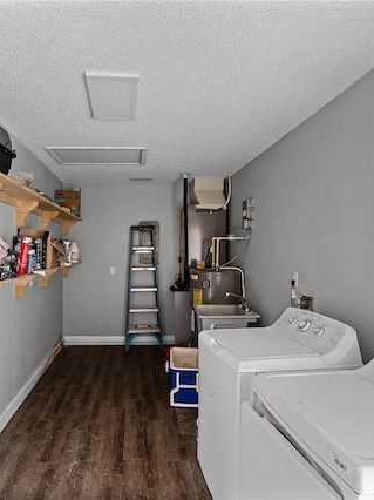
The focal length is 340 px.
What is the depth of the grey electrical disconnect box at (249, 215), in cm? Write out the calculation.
Edges: (249, 197), (247, 229)
Real span ≈ 32.1 cm
Span in the image = √((249 − 247)² + (229 − 197)²) = 32 px
Distance from the camera = focal length × real span ÷ span in the image = 340 × 32.1 ÷ 32 = 341.1 cm
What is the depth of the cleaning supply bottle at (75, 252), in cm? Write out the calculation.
Edges: (74, 241), (74, 264)
Real span ≈ 26.0 cm
Span in the image = 264 − 241 = 23 px
Distance from the camera = focal length × real span ÷ span in the image = 340 × 26.0 ÷ 23 = 384.3 cm
